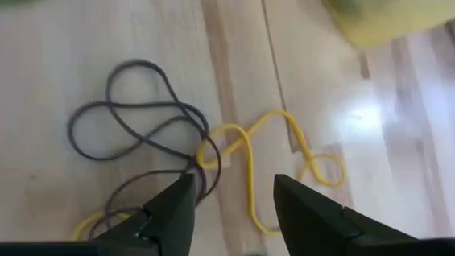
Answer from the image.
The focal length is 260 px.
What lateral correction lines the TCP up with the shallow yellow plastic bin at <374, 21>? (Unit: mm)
95 mm right

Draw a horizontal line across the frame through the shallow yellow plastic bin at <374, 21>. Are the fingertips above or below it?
Below

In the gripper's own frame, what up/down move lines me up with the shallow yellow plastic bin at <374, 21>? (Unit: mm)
71 mm up

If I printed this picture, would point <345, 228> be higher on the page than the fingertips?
No

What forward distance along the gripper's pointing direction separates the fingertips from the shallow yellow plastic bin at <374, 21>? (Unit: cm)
About 9.5 cm

